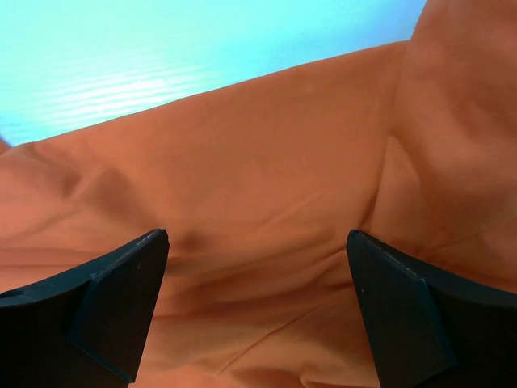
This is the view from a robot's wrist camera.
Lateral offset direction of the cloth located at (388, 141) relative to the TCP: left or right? right
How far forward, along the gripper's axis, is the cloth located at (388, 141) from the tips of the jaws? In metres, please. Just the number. 0.033
